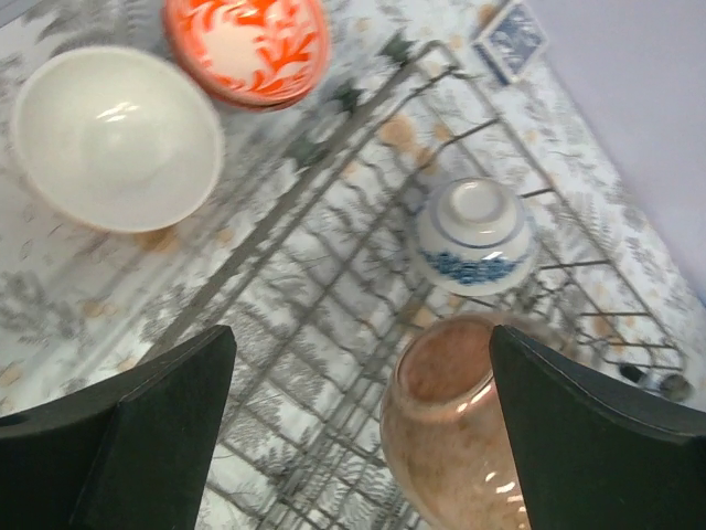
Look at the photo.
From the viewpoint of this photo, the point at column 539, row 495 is 4.2 inches away.
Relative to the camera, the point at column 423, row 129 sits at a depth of 18.8 inches.
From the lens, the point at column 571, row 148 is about 23.0 inches away.
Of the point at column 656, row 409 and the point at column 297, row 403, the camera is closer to the point at column 656, row 409.
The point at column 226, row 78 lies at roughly 14.2 inches from the camera.
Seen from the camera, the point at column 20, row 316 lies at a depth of 12.4 inches.
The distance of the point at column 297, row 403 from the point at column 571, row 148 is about 17.9 inches.
